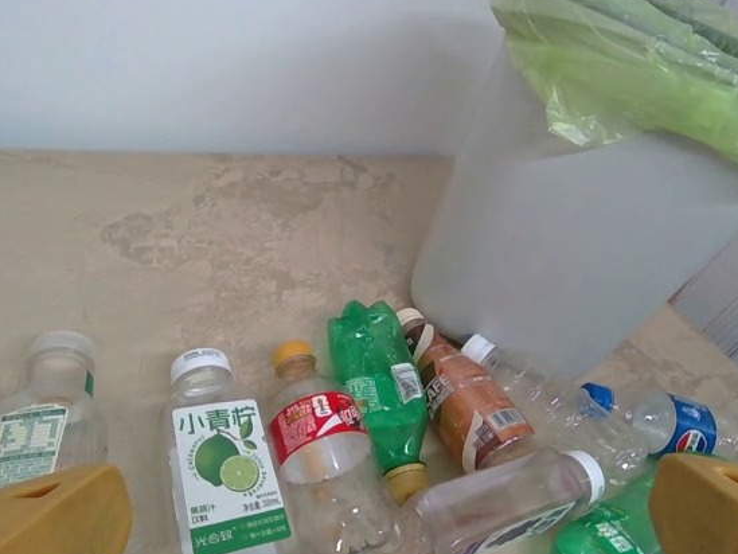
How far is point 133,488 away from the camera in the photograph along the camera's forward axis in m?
0.319

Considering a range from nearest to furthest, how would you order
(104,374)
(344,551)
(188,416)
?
(344,551), (188,416), (104,374)

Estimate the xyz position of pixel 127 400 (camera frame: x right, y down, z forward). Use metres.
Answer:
(-0.167, 0.085, 0.362)

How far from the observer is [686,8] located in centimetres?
48.3

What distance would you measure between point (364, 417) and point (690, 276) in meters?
0.275

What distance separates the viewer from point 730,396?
1.903ft

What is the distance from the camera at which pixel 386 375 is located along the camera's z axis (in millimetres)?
401

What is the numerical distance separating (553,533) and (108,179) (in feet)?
1.690

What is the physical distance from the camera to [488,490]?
32.3 cm

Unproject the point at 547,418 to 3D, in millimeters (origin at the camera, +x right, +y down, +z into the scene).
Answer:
(142, 113, 409)

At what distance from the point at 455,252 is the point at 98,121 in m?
0.415

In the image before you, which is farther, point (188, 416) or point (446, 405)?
point (446, 405)

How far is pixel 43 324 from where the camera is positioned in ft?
1.271

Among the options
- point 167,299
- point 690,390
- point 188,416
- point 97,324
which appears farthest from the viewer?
point 690,390

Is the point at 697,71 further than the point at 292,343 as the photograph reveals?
No

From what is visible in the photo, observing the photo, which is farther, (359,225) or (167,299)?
(359,225)

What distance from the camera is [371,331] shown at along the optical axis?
418mm

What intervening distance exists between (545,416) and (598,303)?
3.94 inches

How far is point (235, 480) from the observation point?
30.0 centimetres

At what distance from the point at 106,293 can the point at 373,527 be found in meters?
0.283

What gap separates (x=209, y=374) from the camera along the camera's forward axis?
354mm

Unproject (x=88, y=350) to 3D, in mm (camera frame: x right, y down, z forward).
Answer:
(-184, 48, 345)

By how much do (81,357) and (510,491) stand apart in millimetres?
288
